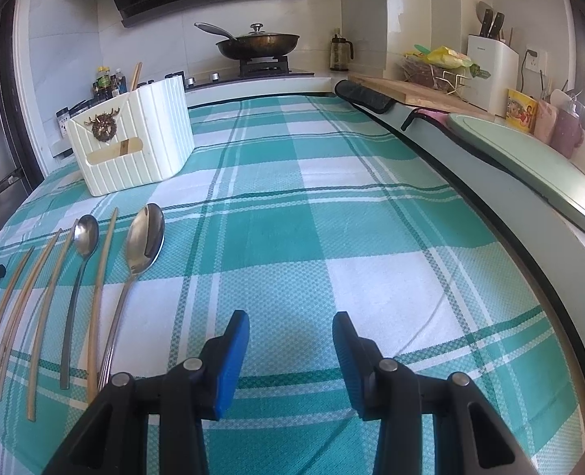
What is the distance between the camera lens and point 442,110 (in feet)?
1.015

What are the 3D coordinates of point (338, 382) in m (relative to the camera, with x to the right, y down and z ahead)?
(0.023, 0.073, 0.109)

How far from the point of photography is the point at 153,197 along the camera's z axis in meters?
0.258

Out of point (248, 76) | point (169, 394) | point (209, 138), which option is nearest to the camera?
point (169, 394)

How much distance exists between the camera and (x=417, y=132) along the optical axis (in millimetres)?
300

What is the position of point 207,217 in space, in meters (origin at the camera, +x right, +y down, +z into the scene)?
(-0.077, -0.019, 0.219)

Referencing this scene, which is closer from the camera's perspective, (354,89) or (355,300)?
(355,300)

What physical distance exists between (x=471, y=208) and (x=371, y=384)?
240 mm

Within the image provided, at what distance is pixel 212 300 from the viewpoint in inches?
5.95

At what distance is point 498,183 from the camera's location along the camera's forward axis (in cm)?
17.2

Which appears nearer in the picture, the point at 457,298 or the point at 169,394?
the point at 169,394

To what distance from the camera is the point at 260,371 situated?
116mm

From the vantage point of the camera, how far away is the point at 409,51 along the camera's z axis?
0.636 meters

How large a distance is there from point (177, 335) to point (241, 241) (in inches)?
3.44

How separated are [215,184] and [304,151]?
127 mm

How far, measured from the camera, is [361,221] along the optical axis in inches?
8.09

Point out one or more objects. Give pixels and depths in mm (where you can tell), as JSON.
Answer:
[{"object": "green cutting board", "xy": [538, 172]}, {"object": "cream ribbed holder box", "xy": [130, 148], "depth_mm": 247}, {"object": "lidded pan", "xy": [257, 42], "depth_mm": 667}]

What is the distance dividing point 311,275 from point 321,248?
0.087ft
